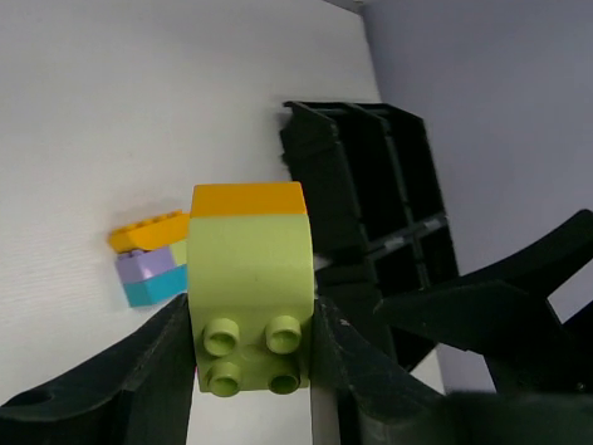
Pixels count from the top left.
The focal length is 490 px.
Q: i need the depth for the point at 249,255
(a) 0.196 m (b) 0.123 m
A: (b)
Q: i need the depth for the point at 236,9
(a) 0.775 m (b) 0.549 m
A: (b)
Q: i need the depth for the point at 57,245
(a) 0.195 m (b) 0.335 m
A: (b)
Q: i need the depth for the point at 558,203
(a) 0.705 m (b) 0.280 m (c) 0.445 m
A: (a)
